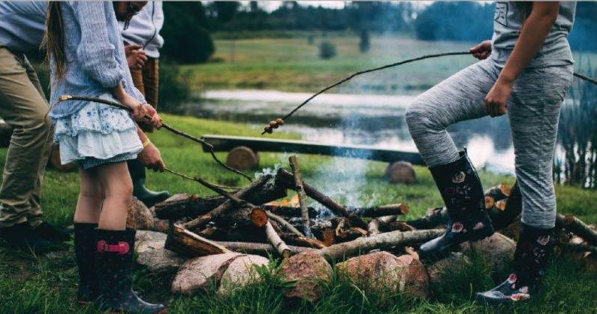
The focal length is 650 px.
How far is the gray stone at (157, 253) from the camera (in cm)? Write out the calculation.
Opposite edges: (136, 260), (185, 260)
True size ≈ 28.6 cm
Size in pixels = 185 - 136 = 49 px
Depth = focal length · true size / size in pixels = 650 · 28.6 / 49 = 379.4 cm
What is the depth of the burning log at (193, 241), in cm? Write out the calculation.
Opposite edges: (171, 225), (229, 252)
True size ≈ 36.8 cm
Size in pixels = √((229 - 171)² + (252 - 225)²) = 64 px
Depth = focal length · true size / size in pixels = 650 · 36.8 / 64 = 373.7 cm
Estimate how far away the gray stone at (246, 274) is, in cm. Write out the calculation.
Opposite edges: (219, 283), (269, 261)
True size ≈ 28.6 cm
Size in pixels = √((269 - 219)² + (283 - 261)²) = 55 px
Depth = focal length · true size / size in pixels = 650 · 28.6 / 55 = 338.0 cm
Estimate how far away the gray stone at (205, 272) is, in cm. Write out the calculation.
Opposite edges: (170, 286), (243, 254)
True size ≈ 42.5 cm
Size in pixels = √((243 - 170)² + (286 - 254)²) = 80 px
Depth = focal length · true size / size in pixels = 650 · 42.5 / 80 = 345.3 cm
